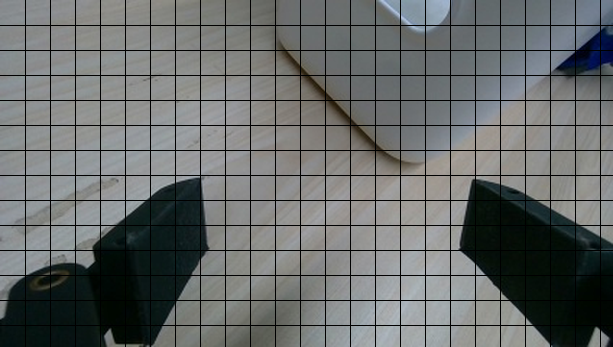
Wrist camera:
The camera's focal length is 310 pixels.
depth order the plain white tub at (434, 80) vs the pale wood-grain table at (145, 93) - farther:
pale wood-grain table
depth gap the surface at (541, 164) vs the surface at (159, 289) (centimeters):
20.4
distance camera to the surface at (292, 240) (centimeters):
17.5
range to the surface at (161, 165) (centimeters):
17.7
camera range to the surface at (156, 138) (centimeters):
18.5
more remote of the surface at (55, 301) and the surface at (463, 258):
surface at (463, 258)
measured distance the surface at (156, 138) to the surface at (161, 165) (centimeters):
2.0
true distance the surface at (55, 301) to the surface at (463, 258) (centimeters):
20.7
